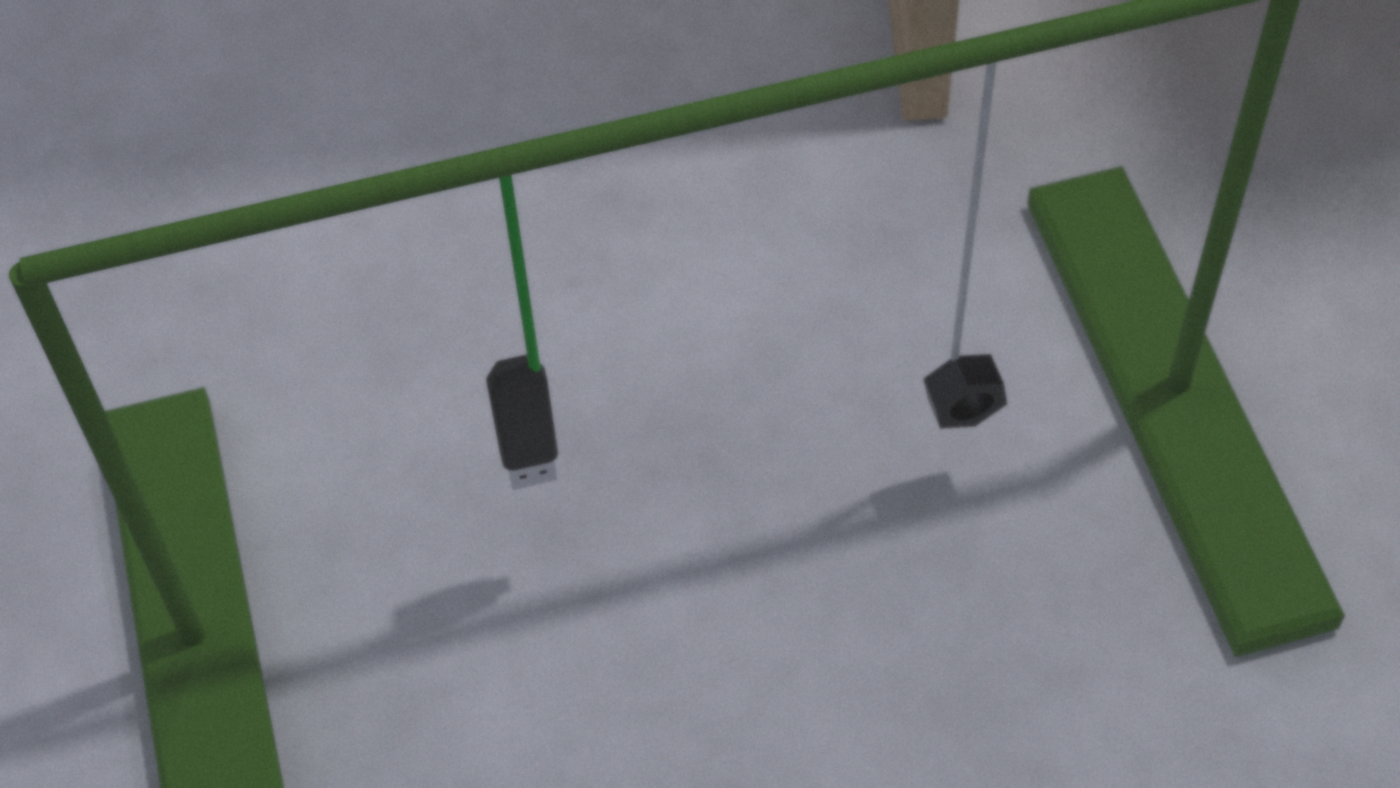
In this image, the depth of the plug seen at <523, 421> is roughly five hundred fifty-five millimetres.
The real-world distance between the plug seen at <523, 421> and the nut seen at <965, 391> is approximately one hundred eighteen millimetres.
The point at <1337, 642> appears at a camera distance of six hundred five millimetres.
The camera sees the nut seen at <965, 391> at a depth of five hundred eighty-eight millimetres.
The distance between the camera and the point at <1133, 507> comes out to six hundred twenty-nine millimetres.
The straight-line distance between the point at <1133, 507> and the point at <517, 476> is one hundred seventy-six millimetres.
